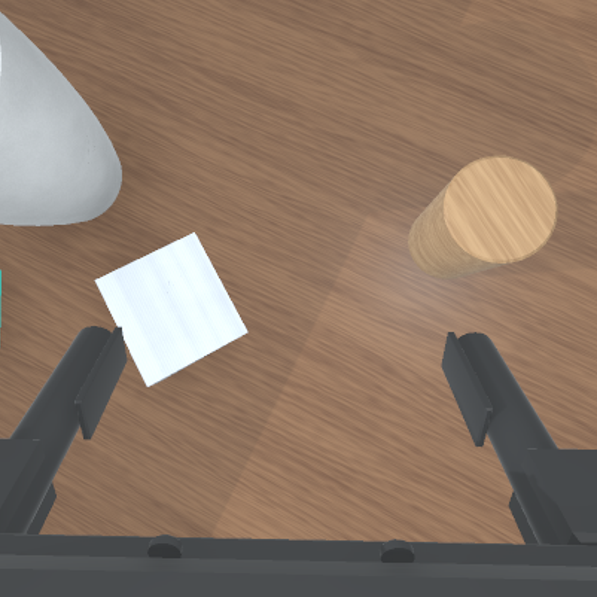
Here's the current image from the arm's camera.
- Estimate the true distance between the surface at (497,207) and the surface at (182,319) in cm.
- 17.3 cm
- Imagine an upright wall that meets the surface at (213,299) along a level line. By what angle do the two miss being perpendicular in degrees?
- 15 deg
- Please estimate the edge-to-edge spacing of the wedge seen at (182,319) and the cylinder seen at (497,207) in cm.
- 10.1 cm
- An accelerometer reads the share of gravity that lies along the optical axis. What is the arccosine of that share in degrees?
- 4 deg
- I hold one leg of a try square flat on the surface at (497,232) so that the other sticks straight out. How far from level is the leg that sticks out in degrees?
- 90 deg
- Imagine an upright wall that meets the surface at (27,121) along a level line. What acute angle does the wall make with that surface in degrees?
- 1 deg
